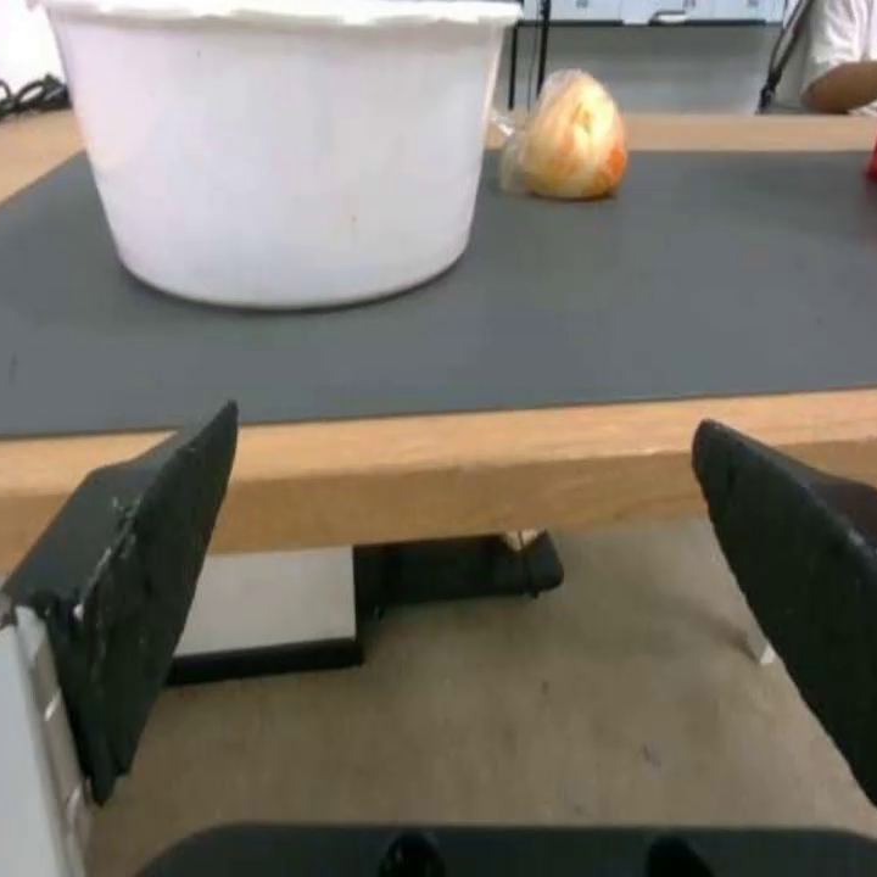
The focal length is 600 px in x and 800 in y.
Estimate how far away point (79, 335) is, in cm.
25.3
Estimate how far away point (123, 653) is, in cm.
8.5
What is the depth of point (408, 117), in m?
0.251
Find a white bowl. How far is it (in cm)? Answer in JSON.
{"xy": [285, 147], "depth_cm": 23.5}
